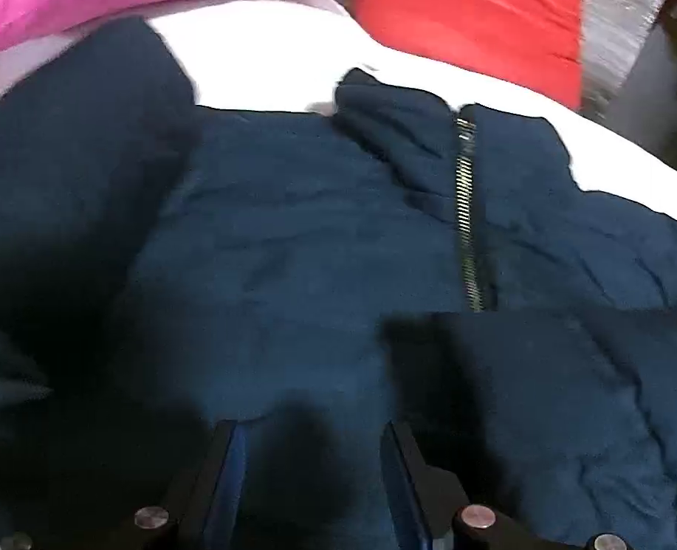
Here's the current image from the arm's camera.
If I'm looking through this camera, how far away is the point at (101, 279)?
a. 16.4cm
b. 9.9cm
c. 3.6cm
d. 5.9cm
a.
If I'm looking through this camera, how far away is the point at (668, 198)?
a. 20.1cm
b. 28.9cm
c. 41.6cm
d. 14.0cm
c.
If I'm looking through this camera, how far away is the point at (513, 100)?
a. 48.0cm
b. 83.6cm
a.
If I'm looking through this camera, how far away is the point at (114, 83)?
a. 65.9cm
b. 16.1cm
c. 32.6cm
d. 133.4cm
b.
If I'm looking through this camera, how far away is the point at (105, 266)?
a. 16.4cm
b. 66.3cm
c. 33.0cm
a.
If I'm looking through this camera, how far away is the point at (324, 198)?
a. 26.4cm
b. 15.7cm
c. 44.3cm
a.
